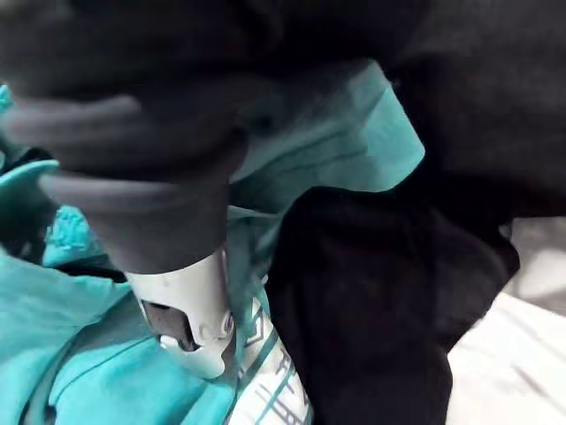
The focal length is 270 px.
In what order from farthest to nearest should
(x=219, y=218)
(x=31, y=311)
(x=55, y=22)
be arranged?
1. (x=31, y=311)
2. (x=219, y=218)
3. (x=55, y=22)

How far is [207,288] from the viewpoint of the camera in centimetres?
6.9

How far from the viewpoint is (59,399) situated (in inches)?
3.63

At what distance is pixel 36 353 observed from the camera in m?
0.093

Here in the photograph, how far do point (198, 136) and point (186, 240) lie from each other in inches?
0.90

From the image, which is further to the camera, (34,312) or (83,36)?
(34,312)

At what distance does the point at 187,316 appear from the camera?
0.070m

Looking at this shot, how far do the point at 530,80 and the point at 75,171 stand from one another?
160 millimetres

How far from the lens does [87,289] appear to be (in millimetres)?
90

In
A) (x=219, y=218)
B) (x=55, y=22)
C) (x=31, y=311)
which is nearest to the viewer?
(x=55, y=22)

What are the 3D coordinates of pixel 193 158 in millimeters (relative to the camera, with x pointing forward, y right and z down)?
(51, -16, -12)

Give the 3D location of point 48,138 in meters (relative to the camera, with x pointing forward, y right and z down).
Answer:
(0.046, -0.040, -0.015)

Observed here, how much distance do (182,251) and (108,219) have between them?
0.053ft

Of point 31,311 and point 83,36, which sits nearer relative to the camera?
point 83,36

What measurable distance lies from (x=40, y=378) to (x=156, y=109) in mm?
111

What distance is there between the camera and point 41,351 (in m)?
0.093

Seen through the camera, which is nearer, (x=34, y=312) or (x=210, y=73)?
(x=210, y=73)

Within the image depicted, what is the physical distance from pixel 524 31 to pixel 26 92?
0.153 meters

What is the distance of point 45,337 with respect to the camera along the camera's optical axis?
0.307ft

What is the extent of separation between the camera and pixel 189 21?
4.1cm

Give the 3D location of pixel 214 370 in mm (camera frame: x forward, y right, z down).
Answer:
(96, -22, 53)

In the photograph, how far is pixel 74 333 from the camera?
0.096 m

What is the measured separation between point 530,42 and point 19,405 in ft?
0.769
